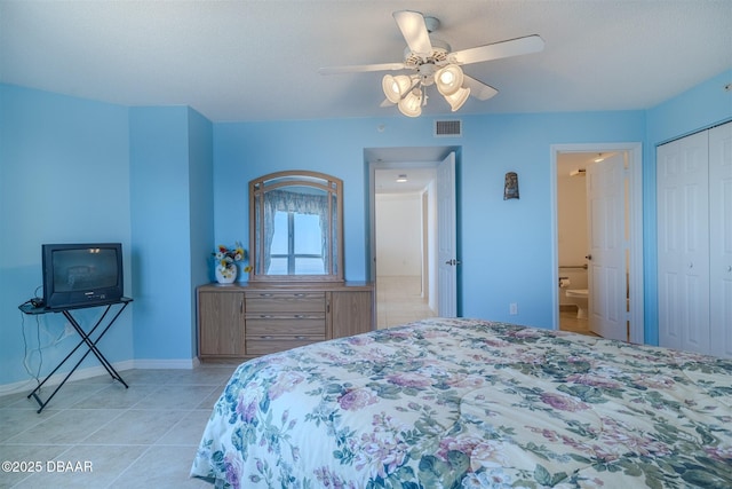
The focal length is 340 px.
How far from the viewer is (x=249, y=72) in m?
2.57

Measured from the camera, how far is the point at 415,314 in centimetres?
529

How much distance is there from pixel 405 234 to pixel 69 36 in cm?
834

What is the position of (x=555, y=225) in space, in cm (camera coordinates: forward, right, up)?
(346, 191, 20)

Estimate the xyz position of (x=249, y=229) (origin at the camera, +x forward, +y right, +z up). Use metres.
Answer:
(3.62, -1.22, 0.16)

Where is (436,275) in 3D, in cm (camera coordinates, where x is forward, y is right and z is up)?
(489, 100, -44)

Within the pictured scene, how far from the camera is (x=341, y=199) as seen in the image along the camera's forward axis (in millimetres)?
3607

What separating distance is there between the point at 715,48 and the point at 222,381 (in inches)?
172

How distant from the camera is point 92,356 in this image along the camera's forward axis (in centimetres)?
303

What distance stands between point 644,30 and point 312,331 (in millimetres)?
3254

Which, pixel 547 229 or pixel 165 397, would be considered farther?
pixel 547 229

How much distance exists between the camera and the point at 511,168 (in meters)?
3.48

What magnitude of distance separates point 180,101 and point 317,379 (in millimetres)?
3001

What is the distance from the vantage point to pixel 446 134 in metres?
3.50

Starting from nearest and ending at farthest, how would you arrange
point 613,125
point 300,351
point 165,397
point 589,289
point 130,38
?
point 300,351, point 130,38, point 165,397, point 613,125, point 589,289

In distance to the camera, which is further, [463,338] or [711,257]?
[711,257]

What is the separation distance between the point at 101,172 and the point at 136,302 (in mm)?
1218

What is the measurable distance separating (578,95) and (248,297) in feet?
11.5

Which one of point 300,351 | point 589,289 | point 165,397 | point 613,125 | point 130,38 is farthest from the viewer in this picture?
point 589,289

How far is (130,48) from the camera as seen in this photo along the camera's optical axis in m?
2.23

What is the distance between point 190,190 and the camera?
3.20 m

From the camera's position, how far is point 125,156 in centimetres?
318
